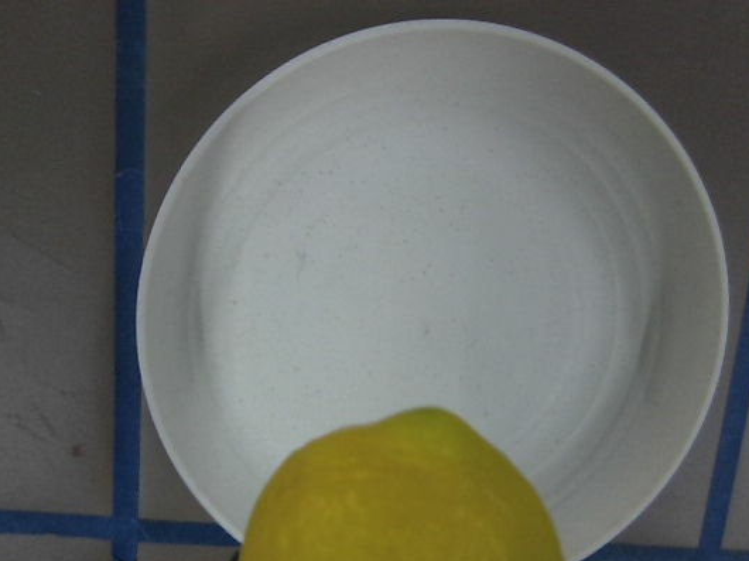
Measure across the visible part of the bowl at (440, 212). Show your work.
Real span ≈ 22.2 cm
Edges: (143, 264), (727, 307)
Span in pixels = √((727 − 143)² + (307 − 264)²) = 586 px
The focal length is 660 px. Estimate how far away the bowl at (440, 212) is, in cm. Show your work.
Depth = focal length × real span ÷ span in pixels = 660 × 22.2 ÷ 586 = 25.0 cm
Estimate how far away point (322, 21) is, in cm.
24.6
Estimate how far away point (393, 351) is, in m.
0.267
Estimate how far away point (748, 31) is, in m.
0.252
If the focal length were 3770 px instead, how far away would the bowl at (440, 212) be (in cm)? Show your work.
Depth = focal length × real span ÷ span in pixels = 3770 × 22.2 ÷ 586 = 142.8 cm
